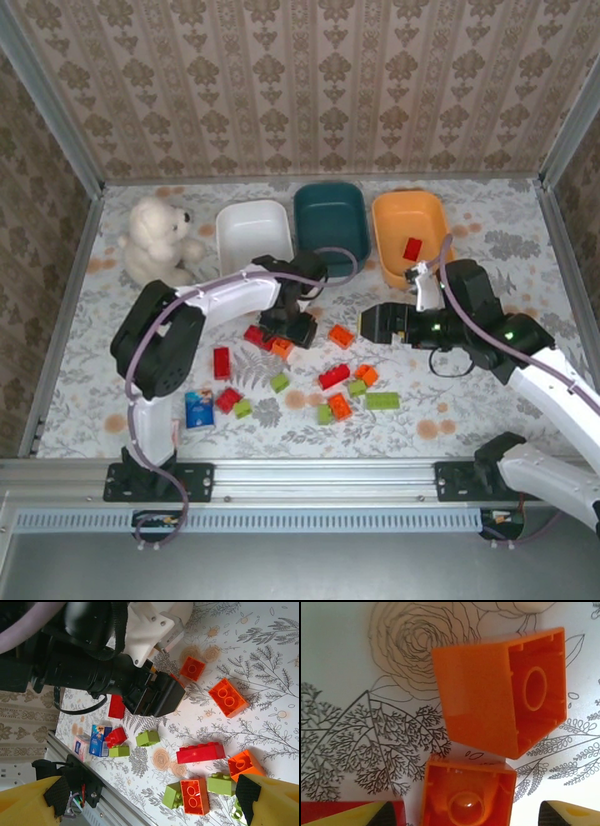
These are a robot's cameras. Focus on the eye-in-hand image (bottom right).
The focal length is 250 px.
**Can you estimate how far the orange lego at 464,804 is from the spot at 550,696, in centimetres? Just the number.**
4.9

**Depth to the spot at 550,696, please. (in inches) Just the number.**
3.3

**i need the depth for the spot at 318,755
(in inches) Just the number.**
4.2

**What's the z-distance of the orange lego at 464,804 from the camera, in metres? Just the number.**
0.091

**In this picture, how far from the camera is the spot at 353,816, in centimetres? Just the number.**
7.8

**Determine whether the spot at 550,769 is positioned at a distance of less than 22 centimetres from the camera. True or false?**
True

